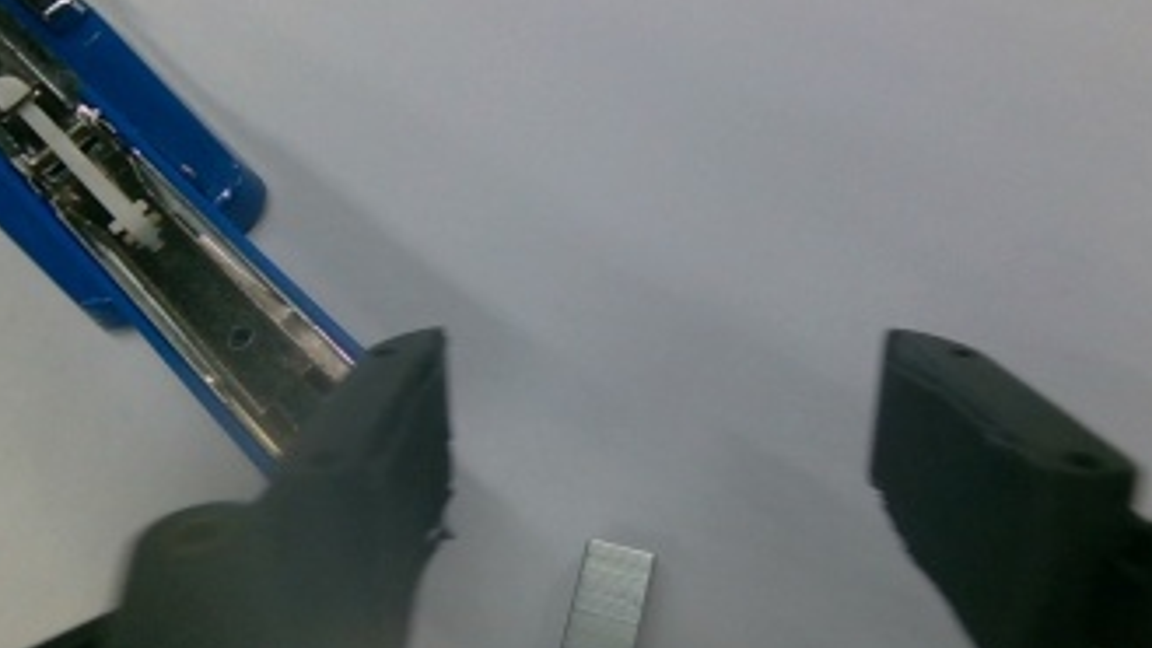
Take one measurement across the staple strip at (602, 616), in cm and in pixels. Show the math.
Actual size ≈ 1.3 cm
Edges: (568, 608), (640, 625)
Size in the image = sqrt((640 - 568)^2 + (625 - 608)^2) = 74 px
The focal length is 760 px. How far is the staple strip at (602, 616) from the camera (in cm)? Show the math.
Distance = focal length * actual size / size in the image = 760 * 1.3 / 74 = 13.4 cm
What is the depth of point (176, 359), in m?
0.13
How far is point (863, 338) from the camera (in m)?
0.15
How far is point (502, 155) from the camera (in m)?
0.18
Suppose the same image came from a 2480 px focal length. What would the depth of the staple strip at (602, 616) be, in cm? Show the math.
Distance = focal length * actual size / size in the image = 2480 * 1.3 / 74 = 43.6 cm
